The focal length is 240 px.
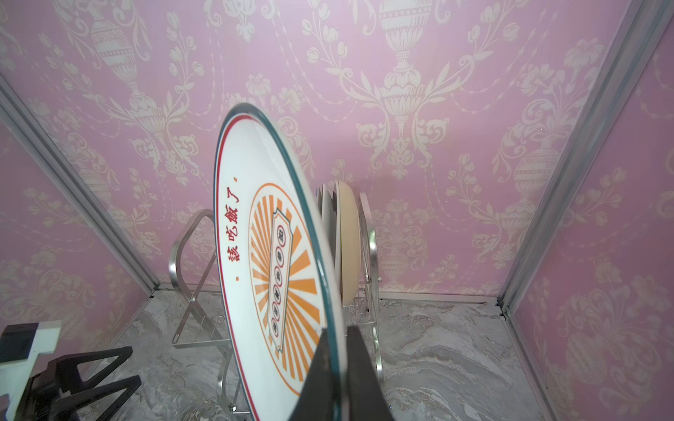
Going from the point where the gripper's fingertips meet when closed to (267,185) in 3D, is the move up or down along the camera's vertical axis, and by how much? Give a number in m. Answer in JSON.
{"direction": "up", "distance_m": 0.063}

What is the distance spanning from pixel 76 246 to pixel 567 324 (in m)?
1.26

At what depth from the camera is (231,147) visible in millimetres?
168

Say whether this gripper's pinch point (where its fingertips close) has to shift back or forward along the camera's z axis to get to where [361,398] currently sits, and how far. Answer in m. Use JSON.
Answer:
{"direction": "back", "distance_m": 0.033}

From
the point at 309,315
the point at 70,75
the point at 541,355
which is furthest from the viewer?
the point at 541,355

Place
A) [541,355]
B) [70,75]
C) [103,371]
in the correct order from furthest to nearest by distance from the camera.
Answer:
[541,355] → [70,75] → [103,371]

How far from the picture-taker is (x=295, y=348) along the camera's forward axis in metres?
0.15

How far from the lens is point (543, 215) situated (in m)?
0.52

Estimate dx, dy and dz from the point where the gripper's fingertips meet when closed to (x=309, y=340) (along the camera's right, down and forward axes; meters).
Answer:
(-0.016, 0.020, 0.037)

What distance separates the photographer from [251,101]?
489 mm

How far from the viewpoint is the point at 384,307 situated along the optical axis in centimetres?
70.6

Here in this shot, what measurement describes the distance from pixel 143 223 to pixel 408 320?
847 mm

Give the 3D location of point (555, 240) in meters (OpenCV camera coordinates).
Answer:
(0.485, 0.075, 0.528)

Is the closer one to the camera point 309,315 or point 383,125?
point 309,315

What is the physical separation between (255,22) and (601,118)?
2.002 feet

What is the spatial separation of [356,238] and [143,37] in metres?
0.54

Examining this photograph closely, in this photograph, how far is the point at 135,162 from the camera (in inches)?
24.19

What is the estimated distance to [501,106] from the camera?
1.421 feet

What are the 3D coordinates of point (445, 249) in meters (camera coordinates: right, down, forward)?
(0.289, 0.113, 0.639)

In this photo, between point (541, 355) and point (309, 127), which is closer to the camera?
point (309, 127)

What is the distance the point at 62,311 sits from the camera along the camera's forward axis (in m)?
0.65

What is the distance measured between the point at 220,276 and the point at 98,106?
62.1cm

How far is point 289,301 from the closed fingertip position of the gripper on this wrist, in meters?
0.07

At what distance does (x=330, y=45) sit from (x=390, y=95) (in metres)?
0.14

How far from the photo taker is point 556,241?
20.69 inches

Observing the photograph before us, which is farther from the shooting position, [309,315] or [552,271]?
[552,271]

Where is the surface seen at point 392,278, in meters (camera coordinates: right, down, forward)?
(0.163, 0.210, 0.725)
